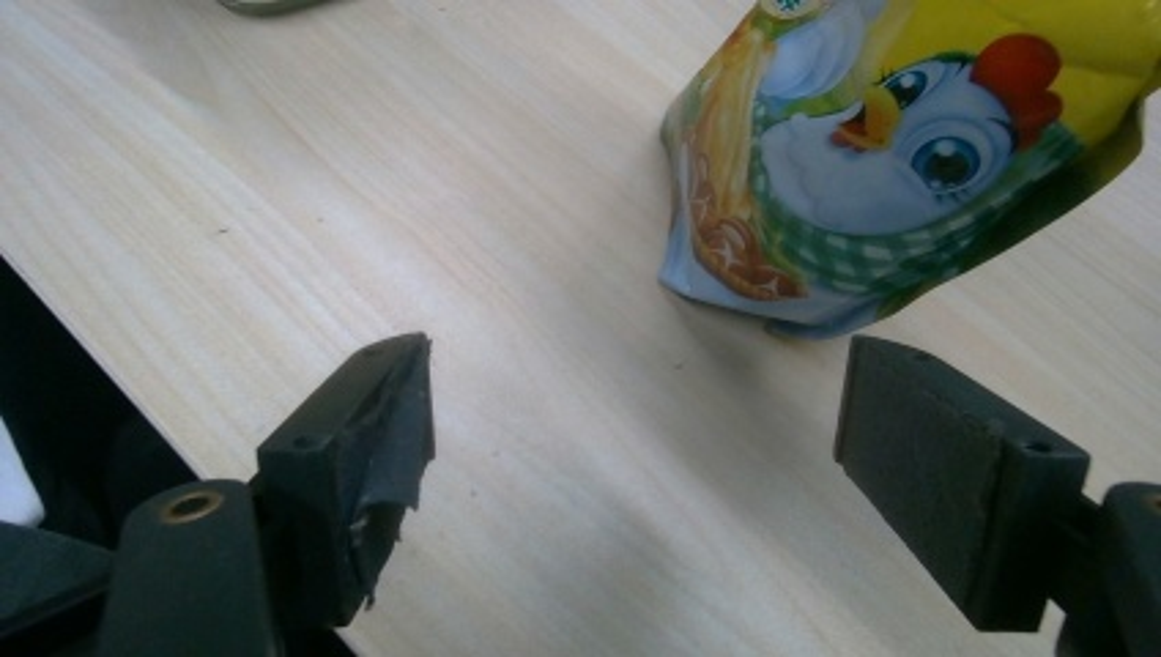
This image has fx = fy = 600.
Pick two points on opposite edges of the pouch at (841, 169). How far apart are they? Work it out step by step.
Physical size ≈ 10.1 cm
Edge pixels: (672, 169), (1121, 169)
Apparent size = 1121 - 672 = 449 px
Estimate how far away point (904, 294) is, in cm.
12.7
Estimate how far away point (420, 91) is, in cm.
19.0
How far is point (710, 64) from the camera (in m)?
0.159
